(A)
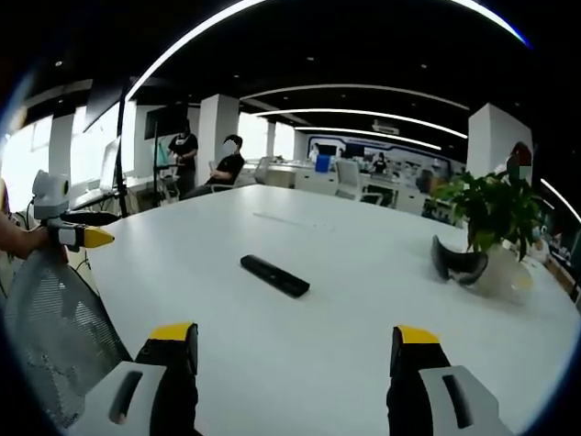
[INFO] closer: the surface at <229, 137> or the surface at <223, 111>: the surface at <229, 137>
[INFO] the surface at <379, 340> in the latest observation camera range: 0.20 m
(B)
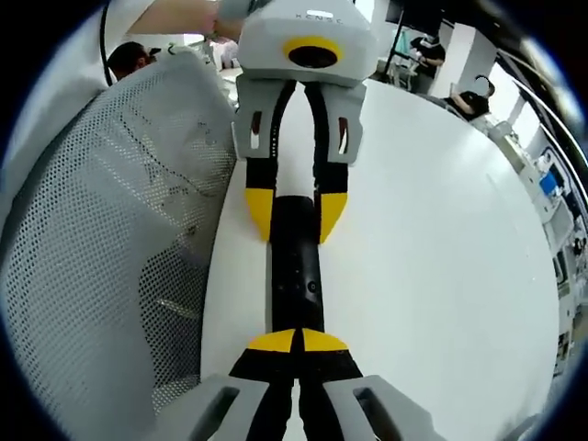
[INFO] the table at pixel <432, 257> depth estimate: 0.17 m
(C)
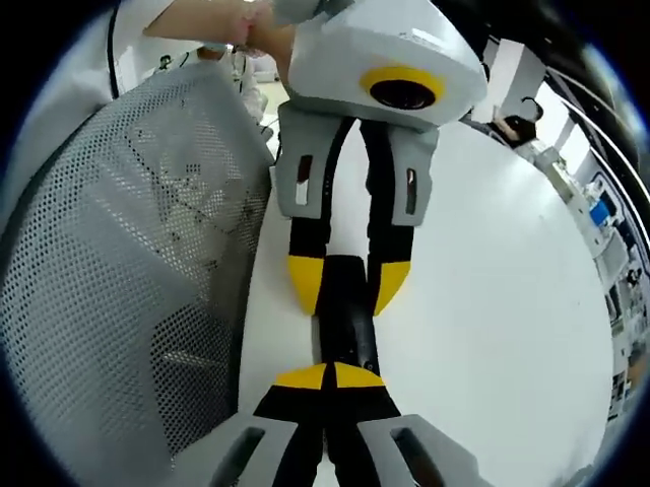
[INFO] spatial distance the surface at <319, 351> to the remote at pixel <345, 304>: 0.04 m
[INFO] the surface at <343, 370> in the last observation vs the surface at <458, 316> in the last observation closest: the surface at <343, 370> in the last observation
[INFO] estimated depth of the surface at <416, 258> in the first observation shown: 0.44 m
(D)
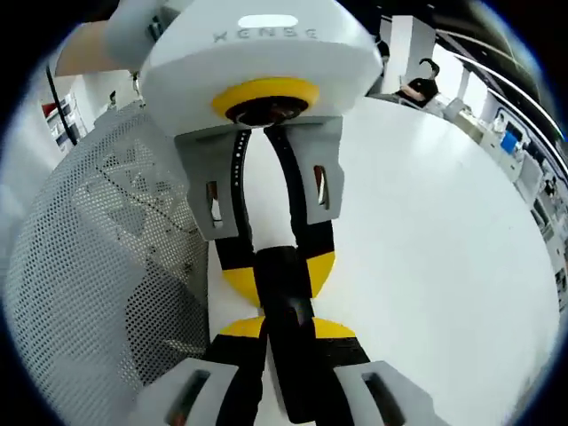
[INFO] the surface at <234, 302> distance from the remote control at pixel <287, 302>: 0.05 m
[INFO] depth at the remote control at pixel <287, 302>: 0.14 m
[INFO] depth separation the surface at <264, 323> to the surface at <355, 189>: 0.13 m
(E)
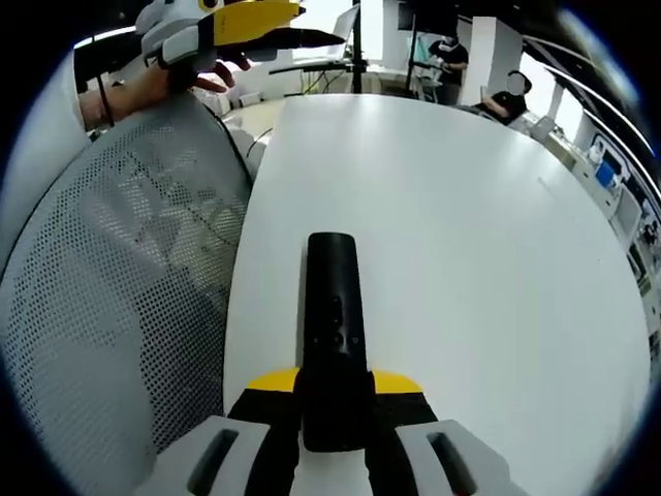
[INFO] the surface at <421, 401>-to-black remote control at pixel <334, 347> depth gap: 0.04 m
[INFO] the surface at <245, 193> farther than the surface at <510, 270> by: 0.06 m
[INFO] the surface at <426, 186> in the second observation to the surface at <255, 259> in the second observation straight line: 0.25 m
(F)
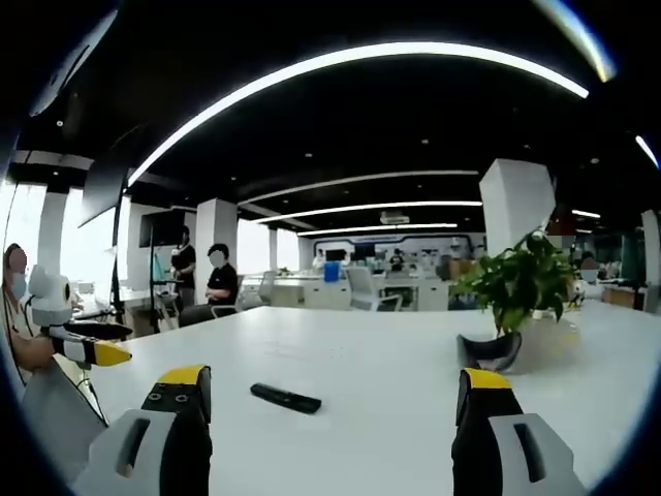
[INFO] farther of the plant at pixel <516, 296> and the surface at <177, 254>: the surface at <177, 254>
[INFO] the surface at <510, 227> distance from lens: 2.02 m
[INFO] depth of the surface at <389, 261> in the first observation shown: 0.42 m
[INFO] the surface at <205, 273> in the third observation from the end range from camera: 0.16 m
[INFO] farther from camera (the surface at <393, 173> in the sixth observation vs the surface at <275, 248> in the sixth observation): the surface at <275, 248> in the sixth observation
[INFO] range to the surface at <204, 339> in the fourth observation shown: 0.13 m
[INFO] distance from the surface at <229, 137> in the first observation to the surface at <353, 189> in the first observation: 1.61 m
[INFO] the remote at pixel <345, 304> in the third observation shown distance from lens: 0.15 m
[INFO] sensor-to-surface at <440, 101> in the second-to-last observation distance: 1.55 m
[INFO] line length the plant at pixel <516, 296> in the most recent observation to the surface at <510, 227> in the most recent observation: 2.53 m
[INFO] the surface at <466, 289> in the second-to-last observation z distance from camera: 0.16 m
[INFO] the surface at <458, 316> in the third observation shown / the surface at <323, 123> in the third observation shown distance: 0.19 m
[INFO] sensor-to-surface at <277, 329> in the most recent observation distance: 0.84 m
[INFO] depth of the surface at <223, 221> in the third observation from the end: 0.10 m
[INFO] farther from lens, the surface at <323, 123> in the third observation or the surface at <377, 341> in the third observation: the surface at <377, 341> in the third observation
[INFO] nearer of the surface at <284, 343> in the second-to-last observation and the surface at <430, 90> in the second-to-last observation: the surface at <284, 343> in the second-to-last observation
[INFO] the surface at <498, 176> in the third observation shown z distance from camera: 0.35 m
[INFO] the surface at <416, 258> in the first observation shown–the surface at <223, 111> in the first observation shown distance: 4.13 m
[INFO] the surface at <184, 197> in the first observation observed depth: 2.12 m
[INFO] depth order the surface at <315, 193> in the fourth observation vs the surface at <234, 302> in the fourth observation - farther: the surface at <234, 302> in the fourth observation
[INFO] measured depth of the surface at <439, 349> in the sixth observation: 0.56 m
